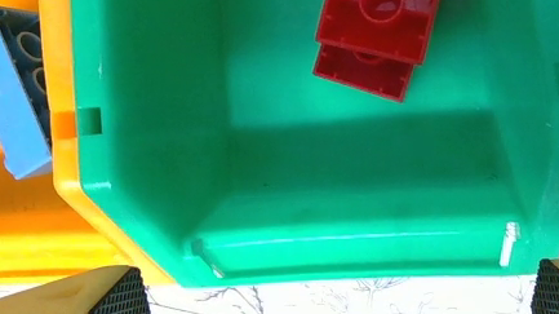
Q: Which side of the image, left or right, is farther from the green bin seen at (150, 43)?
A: right
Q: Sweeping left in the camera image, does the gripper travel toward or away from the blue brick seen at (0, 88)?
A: toward
